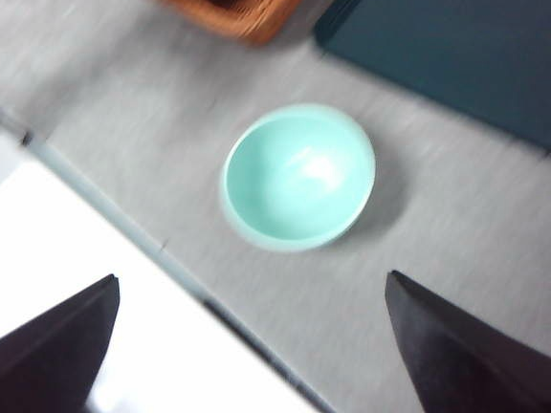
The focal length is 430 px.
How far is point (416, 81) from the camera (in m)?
0.386
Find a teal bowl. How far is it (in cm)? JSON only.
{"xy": [299, 176], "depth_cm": 39.1}
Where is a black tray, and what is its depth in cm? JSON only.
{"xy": [456, 40], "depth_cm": 39.0}
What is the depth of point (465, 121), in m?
0.362
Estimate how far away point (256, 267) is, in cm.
37.1
